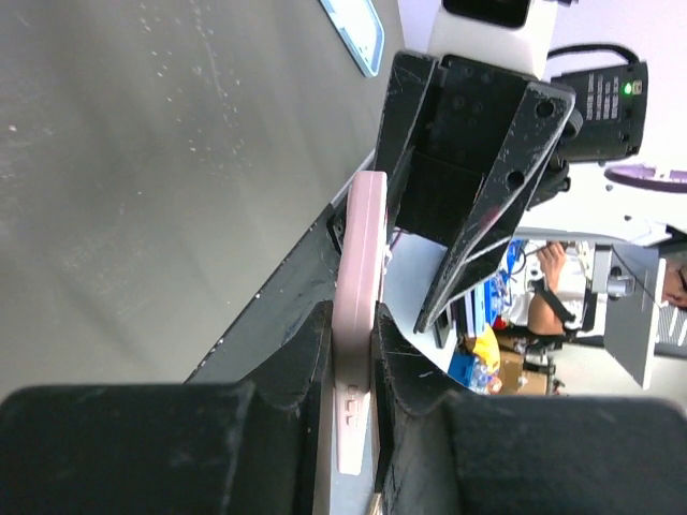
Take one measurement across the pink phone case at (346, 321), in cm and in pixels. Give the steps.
Real span ≈ 1.1 cm
Endpoints: (333, 320), (372, 324)
Span in the image = √((372 − 333)² + (324 − 320)²) = 39 px
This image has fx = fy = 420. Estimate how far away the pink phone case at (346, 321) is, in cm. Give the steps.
Distance = focal length × real span ÷ span in the image = 420 × 1.1 ÷ 39 = 11.8 cm
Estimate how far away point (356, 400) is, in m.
0.127
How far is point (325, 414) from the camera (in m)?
0.095
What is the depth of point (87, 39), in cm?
23.0
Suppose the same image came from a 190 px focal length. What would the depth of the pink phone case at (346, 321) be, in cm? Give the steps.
Distance = focal length × real span ÷ span in the image = 190 × 1.1 ÷ 39 = 5.4 cm
